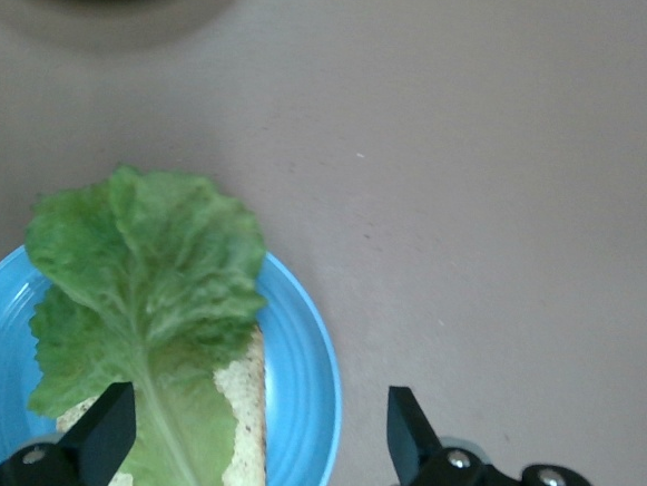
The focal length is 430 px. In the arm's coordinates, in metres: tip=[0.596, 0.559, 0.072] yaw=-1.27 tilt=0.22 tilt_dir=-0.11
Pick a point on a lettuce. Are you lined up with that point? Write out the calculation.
Lettuce: at (150, 259)
Where the gripper would land: (261, 365)
Error right in the picture: about -0.050 m
Error up in the picture: about 0.053 m
Picture right, in the arm's axes = (cos(yaw), sin(yaw)) = (cos(-1.27), sin(-1.27)) = (0.296, -0.955)
Picture up, in the arm's axes = (-sin(yaw), cos(yaw)) = (0.955, 0.296)
Move = error right * picture right + error up * picture up = -0.050 * (0.296, -0.955) + 0.053 * (0.955, 0.296) = (0.036, 0.063) m
Goal = tip + move = (0.596, 0.559) + (0.036, 0.063) = (0.632, 0.622) m
Length of the move = sqrt(0.036^2 + 0.063^2) = 0.073 m
Lined up (within 0.02 m)? 0.073 >= 0.02, so no
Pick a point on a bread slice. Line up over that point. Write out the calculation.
Bread slice: at (242, 385)
Where the gripper would land: (261, 365)
Error right in the picture: about -0.011 m
Error up in the picture: about -0.010 m
Picture right, in the arm's axes = (cos(yaw), sin(yaw)) = (cos(-1.27), sin(-1.27)) = (0.296, -0.955)
Picture up, in the arm's axes = (-sin(yaw), cos(yaw)) = (0.955, 0.296)
Move = error right * picture right + error up * picture up = -0.011 * (0.296, -0.955) + (-0.010) * (0.955, 0.296) = (-0.013, 0.008) m
Goal = tip + move = (0.596, 0.559) + (-0.013, 0.008) = (0.583, 0.567) m
Length of the move = sqrt((-0.013)^2 + 0.008^2) = 0.015 m
Already lined up (within 0.02 m)? 0.015 < 0.02, so yes
